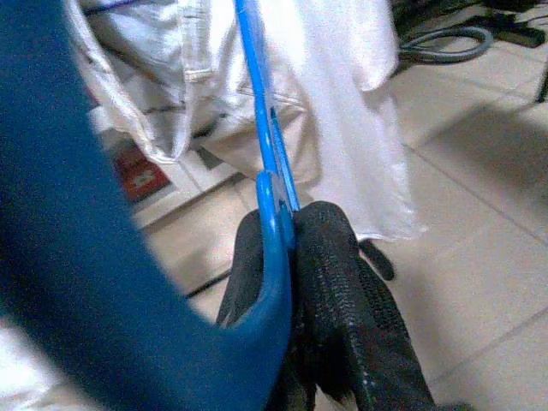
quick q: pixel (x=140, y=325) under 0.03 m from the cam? no
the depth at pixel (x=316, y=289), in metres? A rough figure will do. 0.06 m
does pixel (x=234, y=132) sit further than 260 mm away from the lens yes
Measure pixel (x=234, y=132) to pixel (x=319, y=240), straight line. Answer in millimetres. 448 mm
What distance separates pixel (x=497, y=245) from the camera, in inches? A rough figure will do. 34 in
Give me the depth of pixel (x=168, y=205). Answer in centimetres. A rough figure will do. 110 cm
